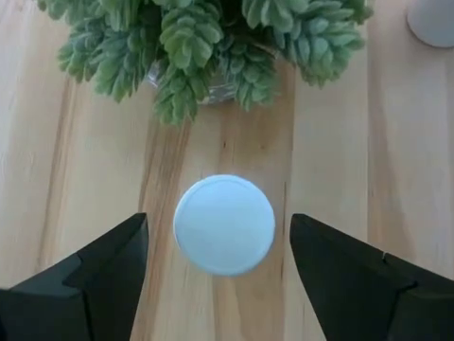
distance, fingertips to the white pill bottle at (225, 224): 0.002 m
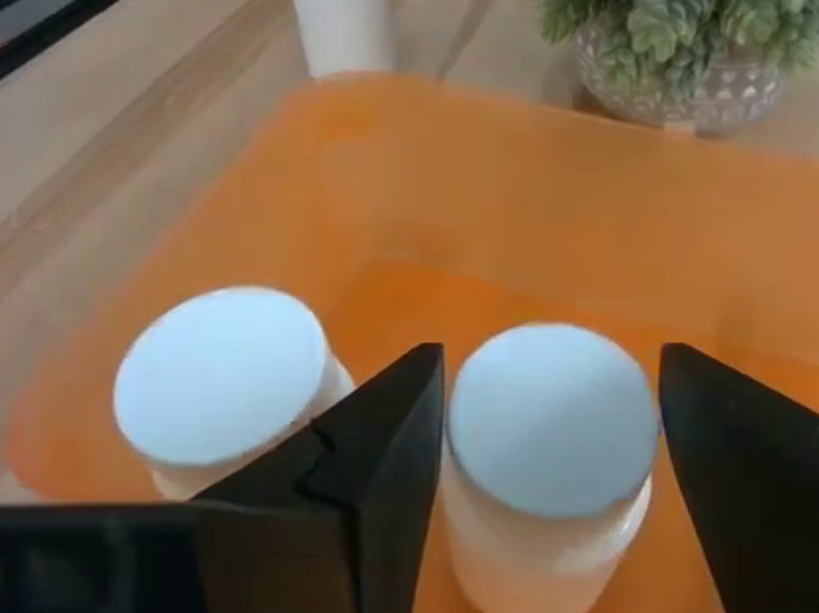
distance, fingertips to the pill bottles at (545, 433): 0.016 m
